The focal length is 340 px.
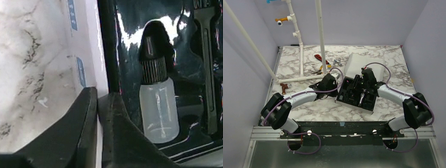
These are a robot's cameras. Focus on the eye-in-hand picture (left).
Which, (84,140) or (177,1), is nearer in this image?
(84,140)

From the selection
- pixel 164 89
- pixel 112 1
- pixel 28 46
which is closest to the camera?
pixel 112 1

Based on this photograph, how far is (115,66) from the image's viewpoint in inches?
5.94

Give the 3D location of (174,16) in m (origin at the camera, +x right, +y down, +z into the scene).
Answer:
(0.030, -0.033, 0.158)

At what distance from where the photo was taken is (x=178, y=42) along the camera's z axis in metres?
0.162

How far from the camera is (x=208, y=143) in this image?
0.180m

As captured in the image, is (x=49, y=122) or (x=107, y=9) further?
(x=49, y=122)

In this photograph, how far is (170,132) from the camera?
0.560 feet

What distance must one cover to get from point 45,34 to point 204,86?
0.304ft

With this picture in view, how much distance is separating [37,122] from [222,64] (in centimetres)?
11.0

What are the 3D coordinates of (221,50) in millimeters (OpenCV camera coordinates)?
(56, -17, 171)

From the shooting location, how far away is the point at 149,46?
0.158 m

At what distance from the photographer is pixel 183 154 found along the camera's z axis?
0.577 feet

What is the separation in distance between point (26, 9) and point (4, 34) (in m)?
0.018

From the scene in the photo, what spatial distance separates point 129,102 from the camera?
15.9 cm

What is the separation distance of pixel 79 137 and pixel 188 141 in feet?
0.319

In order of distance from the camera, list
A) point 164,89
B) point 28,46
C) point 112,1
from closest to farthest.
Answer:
point 112,1, point 164,89, point 28,46

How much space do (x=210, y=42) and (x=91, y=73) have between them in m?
0.064

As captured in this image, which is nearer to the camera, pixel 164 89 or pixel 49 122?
pixel 164 89

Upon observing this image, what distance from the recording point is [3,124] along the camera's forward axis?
195 mm

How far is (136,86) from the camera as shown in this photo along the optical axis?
0.158 m

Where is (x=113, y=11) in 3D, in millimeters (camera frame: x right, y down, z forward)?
(1, -31, 144)

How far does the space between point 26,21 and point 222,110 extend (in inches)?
4.61
